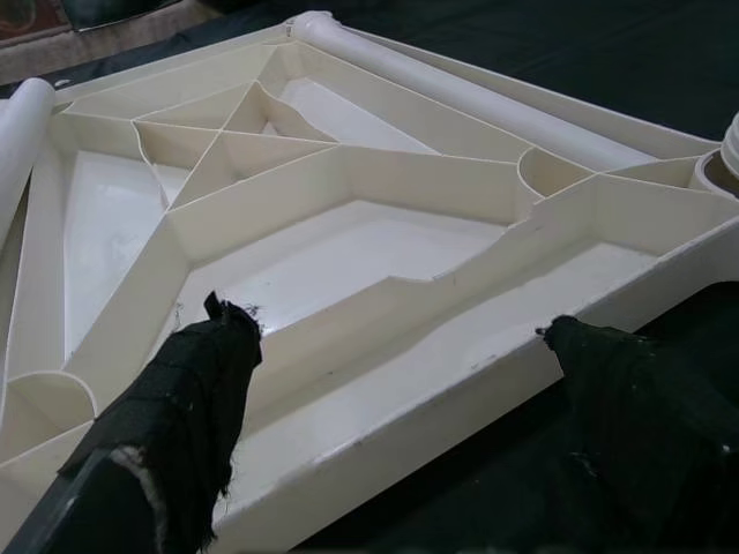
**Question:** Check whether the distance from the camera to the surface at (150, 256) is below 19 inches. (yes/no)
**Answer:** Yes.

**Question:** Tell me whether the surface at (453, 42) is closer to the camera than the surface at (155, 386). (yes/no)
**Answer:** No.

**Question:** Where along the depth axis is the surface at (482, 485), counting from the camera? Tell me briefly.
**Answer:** Depth: 5.5 inches.

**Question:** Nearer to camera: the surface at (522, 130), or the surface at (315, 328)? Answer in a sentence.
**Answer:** The surface at (315, 328) is nearer.

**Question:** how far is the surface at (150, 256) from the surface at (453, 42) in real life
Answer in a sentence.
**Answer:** They're about 15.4 inches apart.

